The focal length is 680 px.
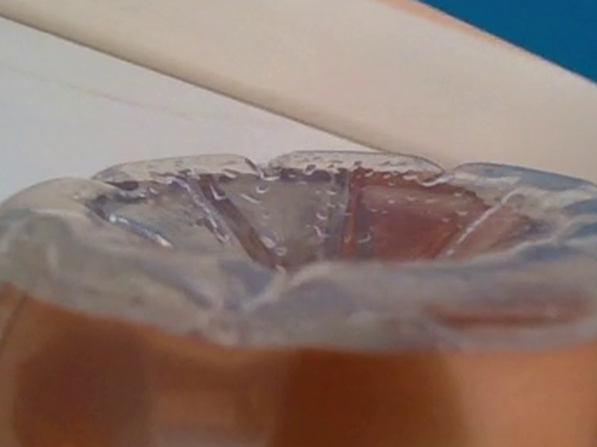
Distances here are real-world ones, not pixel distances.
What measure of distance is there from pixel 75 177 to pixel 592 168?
1.181 feet

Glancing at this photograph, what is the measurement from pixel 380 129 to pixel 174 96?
0.144 m

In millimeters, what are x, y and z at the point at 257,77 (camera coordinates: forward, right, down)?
(443, -26, -94)

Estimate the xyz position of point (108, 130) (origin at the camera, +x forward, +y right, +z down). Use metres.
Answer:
(0.405, -0.112, -0.054)

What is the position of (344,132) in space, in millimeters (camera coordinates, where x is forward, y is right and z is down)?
(483, 32, -64)

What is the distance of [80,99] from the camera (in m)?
0.405

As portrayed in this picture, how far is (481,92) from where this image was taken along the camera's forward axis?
436 mm

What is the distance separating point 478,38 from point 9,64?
26.8 centimetres

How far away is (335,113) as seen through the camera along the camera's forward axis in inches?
18.54

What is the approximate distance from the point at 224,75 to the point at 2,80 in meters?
0.132

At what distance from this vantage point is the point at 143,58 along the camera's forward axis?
0.434 meters

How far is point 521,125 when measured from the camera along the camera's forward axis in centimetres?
46.1

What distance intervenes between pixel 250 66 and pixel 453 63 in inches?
4.93

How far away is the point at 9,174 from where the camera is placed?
0.370 m

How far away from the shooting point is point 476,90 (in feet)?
1.426

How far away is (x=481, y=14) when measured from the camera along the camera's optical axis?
14.86 inches

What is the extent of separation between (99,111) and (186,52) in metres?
0.066

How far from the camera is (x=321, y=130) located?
476 mm
